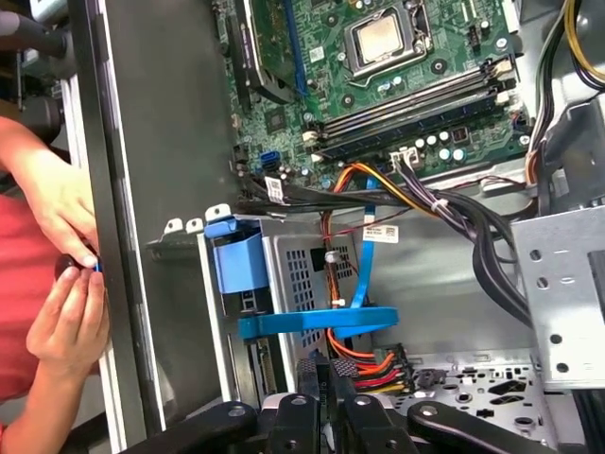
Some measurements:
Estimate the distance from the camera to pixel <238, 273>. Give it in cm. Leave out the unit.
Answer: 20.0
How much depth separates pixel <174, 78> from pixel <43, 226>, in cm? Leave out the unit.
Answer: 14.6
Give the depth of pixel <253, 37> relative to the camera. Give it in cm. Leave out the unit.
Answer: 28.1
Pixel <423, 350> and pixel <561, 430>: which of them is farther from the lens?
Answer: pixel <423, 350>
How far back from the lens is pixel <482, 128>, in cm? Leave out the unit.
Answer: 27.2
How far is it from pixel <561, 430> over to pixel <238, 273>, in cm? Leave out the unit.
Answer: 17.1
